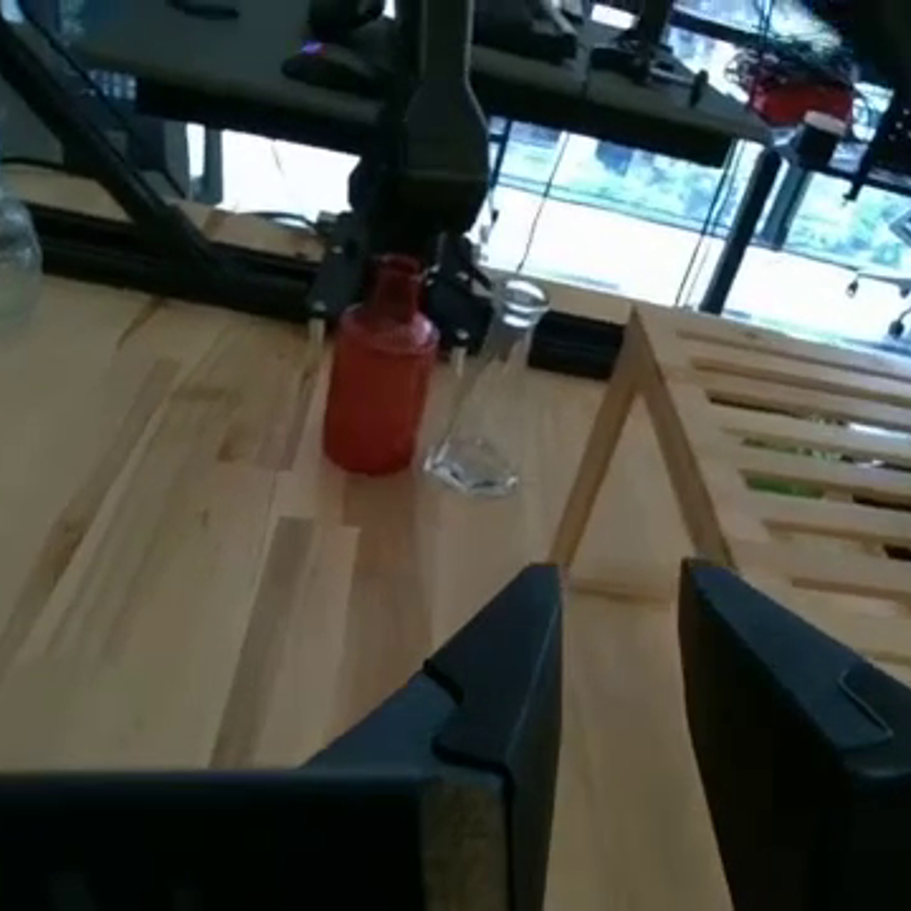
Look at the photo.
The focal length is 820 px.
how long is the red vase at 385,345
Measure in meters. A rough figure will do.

approx. 0.13 m

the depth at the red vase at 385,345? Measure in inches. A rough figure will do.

approx. 18 in

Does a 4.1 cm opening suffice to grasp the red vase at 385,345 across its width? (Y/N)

N

